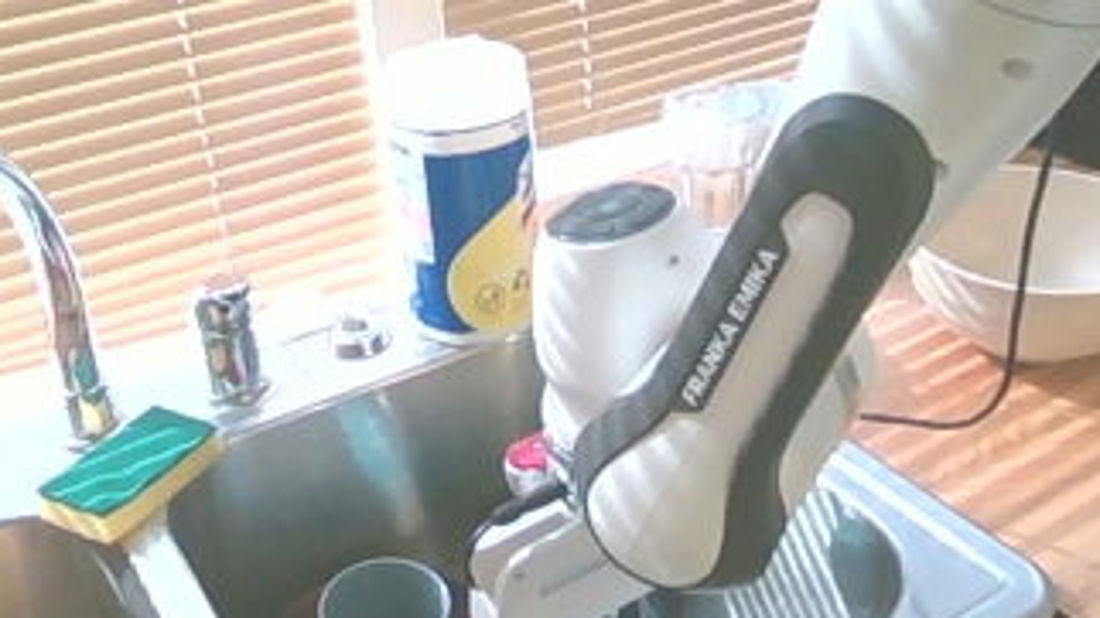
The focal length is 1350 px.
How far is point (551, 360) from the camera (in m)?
0.699
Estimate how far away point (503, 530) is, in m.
0.726
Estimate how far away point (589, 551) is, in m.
0.750
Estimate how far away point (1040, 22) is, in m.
0.484
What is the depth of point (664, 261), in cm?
66.3
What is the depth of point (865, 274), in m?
0.510
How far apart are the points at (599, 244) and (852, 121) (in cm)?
19.2
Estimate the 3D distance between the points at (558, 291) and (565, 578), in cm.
17.9
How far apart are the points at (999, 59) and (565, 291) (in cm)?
26.2
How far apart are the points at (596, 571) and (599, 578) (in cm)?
0.6
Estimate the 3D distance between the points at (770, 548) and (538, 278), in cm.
18.2
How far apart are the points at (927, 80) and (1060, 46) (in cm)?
4.9
